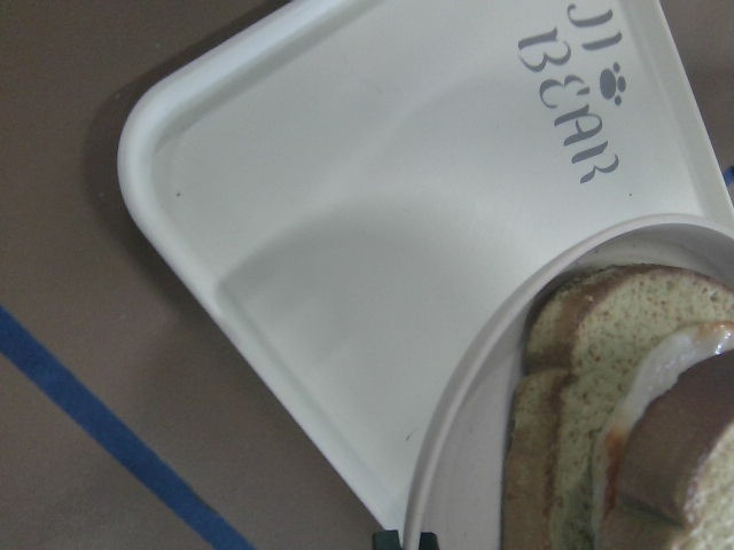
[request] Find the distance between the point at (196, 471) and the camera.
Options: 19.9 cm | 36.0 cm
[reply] 19.9 cm
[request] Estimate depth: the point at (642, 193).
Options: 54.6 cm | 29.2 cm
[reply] 29.2 cm
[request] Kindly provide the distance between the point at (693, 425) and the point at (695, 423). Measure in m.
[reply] 0.001 m
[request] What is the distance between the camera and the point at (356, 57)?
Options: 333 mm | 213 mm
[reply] 213 mm
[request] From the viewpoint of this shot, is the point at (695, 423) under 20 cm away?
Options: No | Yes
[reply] Yes
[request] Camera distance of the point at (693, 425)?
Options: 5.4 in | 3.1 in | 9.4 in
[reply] 5.4 in
